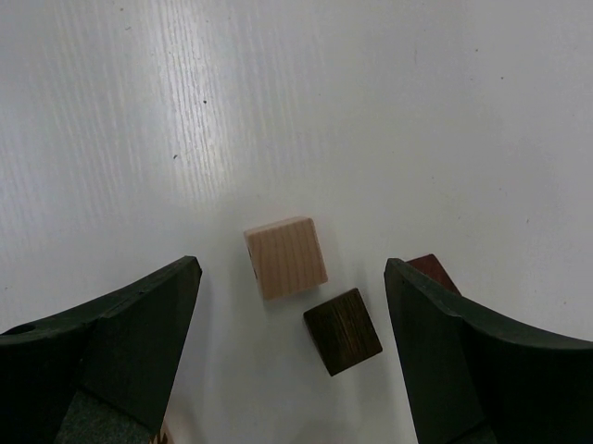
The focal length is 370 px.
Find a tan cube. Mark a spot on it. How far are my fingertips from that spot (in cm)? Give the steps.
Where the fingertips would meet: pixel (290, 266), depth ~ 14.9 cm
Tan cube: pixel (284, 250), depth ~ 15.9 cm
Ahead = object depth - fingertip depth = 15.9 - 14.9 = 1.0 cm
Right of the fingertips ~ -0.3 cm
Down from the fingertips ~ -0.6 cm
Total distance = sqrt(ahead**2 + right**2 + down**2) = sqrt(1.0**2 + (-0.3)**2 + (-0.6)**2) = 1.2 cm
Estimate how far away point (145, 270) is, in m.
0.174
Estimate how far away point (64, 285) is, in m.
0.166
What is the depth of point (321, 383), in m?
0.194
